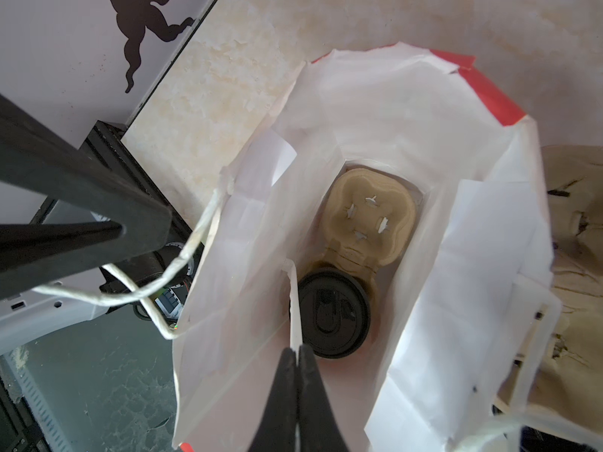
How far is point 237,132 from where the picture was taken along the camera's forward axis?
41.1cm

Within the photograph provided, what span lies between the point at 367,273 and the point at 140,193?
0.914 ft

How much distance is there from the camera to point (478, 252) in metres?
0.13

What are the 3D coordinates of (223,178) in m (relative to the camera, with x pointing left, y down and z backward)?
(0.042, -0.024, -0.134)

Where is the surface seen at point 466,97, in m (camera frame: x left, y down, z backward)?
(-0.074, -0.054, -0.113)

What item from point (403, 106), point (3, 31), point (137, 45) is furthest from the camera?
point (137, 45)

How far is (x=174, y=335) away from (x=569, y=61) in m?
0.49

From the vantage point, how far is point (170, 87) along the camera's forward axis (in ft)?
1.45

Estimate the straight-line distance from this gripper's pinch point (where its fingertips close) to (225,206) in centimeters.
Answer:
8.1

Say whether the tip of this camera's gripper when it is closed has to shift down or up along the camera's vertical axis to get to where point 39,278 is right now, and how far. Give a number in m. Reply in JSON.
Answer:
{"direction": "up", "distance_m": 0.031}

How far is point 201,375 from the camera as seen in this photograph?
0.16m

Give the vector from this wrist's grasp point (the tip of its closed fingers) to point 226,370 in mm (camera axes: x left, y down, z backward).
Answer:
(55, 52, -93)

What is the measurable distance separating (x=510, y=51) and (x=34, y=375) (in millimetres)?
959

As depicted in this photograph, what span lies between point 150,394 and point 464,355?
516mm

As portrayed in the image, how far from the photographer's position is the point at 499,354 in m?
0.11

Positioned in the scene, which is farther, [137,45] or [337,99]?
[137,45]

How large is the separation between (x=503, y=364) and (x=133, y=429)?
582 mm

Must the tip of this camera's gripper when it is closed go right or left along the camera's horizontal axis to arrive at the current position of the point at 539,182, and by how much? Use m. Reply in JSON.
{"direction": "right", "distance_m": 0.097}

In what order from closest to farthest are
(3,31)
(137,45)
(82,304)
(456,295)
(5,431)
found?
(456,295), (82,304), (3,31), (137,45), (5,431)

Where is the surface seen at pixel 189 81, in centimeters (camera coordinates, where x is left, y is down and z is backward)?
(19.5, -23.6, -43.1)

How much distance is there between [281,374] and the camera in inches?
3.16

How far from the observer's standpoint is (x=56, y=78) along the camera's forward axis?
39.1 centimetres

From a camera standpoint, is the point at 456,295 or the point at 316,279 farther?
the point at 316,279

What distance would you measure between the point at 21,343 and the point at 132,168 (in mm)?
313

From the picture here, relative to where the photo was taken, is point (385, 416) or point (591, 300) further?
point (591, 300)

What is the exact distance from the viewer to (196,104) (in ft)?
1.41

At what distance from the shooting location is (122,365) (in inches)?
18.17
